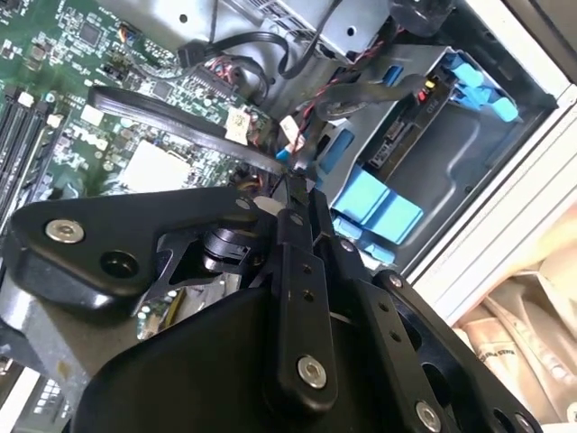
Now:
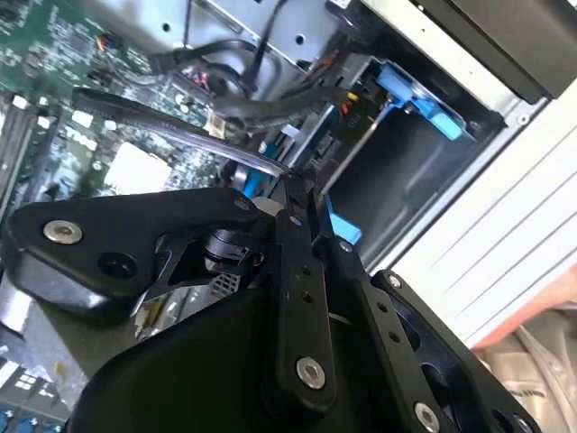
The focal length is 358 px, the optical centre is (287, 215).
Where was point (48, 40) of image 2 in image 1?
[54, 30]
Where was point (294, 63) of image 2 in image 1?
[343, 54]
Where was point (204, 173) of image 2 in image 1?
[223, 168]
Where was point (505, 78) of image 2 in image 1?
[562, 65]
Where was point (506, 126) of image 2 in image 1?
[557, 107]
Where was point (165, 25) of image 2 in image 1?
[182, 16]
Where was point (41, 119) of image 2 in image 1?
[50, 118]
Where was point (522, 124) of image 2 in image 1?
[570, 105]
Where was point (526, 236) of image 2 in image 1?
[505, 211]
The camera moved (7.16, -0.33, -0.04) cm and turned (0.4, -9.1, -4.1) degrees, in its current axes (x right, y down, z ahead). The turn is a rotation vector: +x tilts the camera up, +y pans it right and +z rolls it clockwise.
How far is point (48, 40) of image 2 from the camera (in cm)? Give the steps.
Match in image 1: (54, 30)
Lens distortion: small
Without the rotation = (54, 30) rotated by (-0.4, 9.1, 4.1) degrees = (141, 35)
Disparity in x = 141 − 48 = 93 px
Pixels from centre = 141 − 287 = -146 px
Depth = (focal length × move right − pixels from centre × move ahead) / disparity = (358 × 7.16 − (-146) × (-0.04)) / 93 = (2563.28 − 5.84) / 93 = 2557.44 / 93 = 27.5 cm
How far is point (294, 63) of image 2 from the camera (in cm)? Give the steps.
Match in image 1: (343, 54)
Lens distortion: small
Without the rotation = (343, 54) rotated by (-0.4, 9.1, 4.1) degrees = (415, 57)
Disparity in x = 415 − 294 = 121 px
Pixels from centre = 415 − 287 = 128 px
Depth = (focal length × move right − pixels from centre × move ahead) / disparity = (358 × 7.16 − 128 × (-0.04)) / 121 = (2563.28 − (-5.12)) / 121 = 2568.4 / 121 = 21.2 cm
